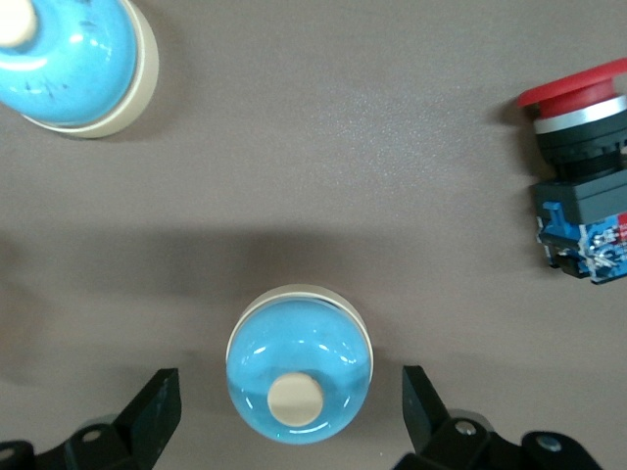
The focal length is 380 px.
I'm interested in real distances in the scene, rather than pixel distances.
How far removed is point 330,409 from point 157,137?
132 mm

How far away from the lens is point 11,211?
0.544 ft

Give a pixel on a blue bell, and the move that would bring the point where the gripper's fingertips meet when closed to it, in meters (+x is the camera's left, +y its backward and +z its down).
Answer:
(299,364), offset (-0.005, 0.028, -0.014)

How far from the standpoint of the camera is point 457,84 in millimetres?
159

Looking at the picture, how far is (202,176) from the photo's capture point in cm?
16.4

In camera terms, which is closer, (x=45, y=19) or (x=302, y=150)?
(x=45, y=19)

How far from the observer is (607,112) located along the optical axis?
0.433 ft

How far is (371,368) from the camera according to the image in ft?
0.52

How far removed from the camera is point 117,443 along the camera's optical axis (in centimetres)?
10.1

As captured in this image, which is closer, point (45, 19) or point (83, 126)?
point (45, 19)

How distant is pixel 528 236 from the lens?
0.17m

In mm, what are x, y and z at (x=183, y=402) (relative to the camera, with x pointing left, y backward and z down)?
(62, -177, 78)

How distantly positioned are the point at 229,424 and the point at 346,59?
173mm

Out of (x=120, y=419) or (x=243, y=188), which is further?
(x=243, y=188)

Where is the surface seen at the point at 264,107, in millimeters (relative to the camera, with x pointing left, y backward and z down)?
(22, -161, -55)

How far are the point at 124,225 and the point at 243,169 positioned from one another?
58 mm

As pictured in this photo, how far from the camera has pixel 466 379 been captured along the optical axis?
17.5 centimetres

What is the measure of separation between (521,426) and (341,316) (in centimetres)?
10.9
